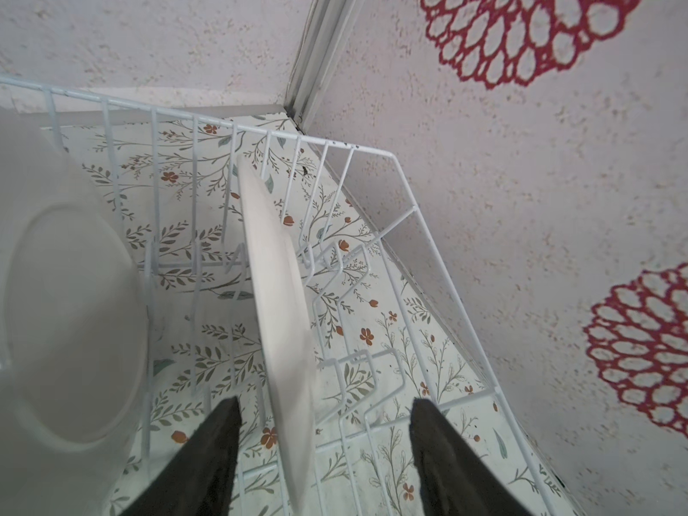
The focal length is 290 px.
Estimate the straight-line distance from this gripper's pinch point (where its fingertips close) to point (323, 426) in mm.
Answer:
169

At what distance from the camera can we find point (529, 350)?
0.378m

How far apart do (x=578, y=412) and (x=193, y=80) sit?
0.610 meters

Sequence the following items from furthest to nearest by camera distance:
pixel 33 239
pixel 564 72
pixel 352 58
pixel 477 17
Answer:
pixel 352 58
pixel 477 17
pixel 564 72
pixel 33 239

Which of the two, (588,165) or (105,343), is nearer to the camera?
(105,343)

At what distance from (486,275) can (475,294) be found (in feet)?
0.105

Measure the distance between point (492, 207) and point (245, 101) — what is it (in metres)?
0.375

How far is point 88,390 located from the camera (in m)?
0.112

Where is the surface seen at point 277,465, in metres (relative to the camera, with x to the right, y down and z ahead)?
(-0.049, 0.143, 0.213)

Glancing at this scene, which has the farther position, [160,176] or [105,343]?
[160,176]

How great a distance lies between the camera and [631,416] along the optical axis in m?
0.327

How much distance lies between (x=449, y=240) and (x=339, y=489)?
0.298m

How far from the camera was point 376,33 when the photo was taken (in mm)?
374

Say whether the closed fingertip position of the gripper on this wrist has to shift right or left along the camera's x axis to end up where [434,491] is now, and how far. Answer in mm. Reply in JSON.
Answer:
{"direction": "right", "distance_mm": 31}

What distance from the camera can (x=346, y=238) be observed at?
14.31 inches

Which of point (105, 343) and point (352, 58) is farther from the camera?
point (352, 58)

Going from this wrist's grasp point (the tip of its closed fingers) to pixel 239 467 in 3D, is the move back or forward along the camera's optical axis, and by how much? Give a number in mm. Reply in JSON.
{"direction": "forward", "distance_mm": 106}

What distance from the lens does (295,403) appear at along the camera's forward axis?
97 millimetres

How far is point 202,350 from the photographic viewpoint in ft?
0.741

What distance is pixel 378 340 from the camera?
31.2 cm

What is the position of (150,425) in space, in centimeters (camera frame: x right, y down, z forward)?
(-13.1, 10.5, 18.8)

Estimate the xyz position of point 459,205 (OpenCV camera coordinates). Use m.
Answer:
(0.146, -0.063, 0.378)

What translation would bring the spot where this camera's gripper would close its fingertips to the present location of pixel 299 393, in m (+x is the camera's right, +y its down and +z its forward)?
(-0.009, -0.004, 0.005)

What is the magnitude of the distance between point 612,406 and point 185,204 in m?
0.497

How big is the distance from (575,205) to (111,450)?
1.314 feet

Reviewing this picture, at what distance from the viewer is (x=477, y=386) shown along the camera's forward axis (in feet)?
1.134

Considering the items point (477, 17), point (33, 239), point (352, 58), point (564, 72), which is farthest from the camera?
point (352, 58)
